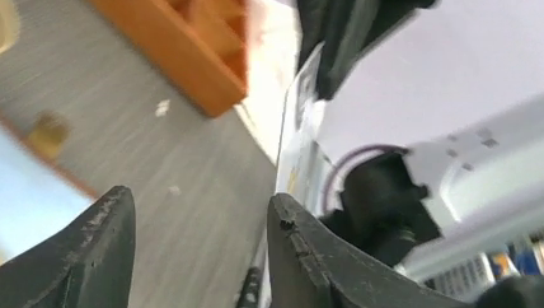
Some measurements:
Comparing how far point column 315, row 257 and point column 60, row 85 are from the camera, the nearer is point column 315, row 257.
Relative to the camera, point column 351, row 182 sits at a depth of 51.3 cm.
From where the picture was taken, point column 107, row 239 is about 10.4 cm away.
